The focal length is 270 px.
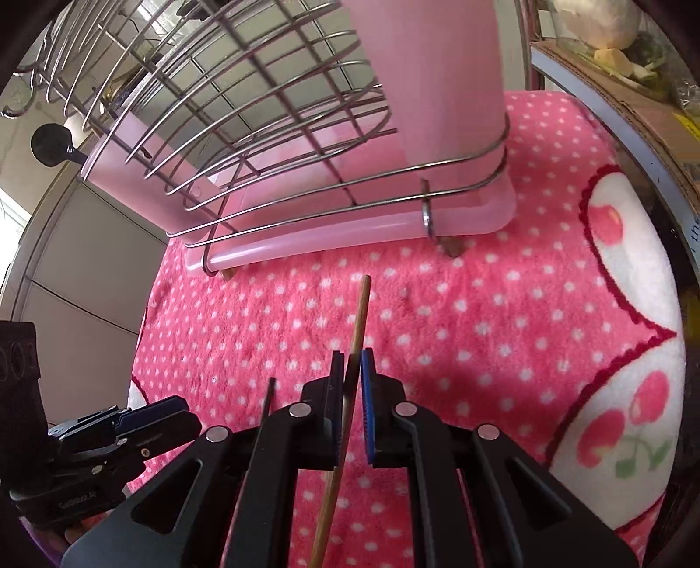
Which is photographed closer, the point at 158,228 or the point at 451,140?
the point at 451,140

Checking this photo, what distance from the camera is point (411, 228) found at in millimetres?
134

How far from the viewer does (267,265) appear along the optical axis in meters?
0.213

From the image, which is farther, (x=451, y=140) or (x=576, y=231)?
(x=576, y=231)

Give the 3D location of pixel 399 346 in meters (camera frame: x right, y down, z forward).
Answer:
(0.026, 0.032, 0.145)

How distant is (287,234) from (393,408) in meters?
0.124

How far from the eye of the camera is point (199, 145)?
0.851 metres

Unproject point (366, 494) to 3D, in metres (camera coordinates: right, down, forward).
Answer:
(0.008, 0.113, 0.116)

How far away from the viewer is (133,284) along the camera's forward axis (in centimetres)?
68.4

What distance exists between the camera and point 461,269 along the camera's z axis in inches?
5.82

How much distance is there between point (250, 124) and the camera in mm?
808

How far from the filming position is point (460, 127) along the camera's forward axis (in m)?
0.089

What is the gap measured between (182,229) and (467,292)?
21.5 cm

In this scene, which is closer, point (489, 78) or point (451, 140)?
point (489, 78)

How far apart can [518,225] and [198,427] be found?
22.9cm

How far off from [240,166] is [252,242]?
11.1cm

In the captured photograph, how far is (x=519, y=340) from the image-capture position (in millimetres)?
118

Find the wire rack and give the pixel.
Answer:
[271,144]
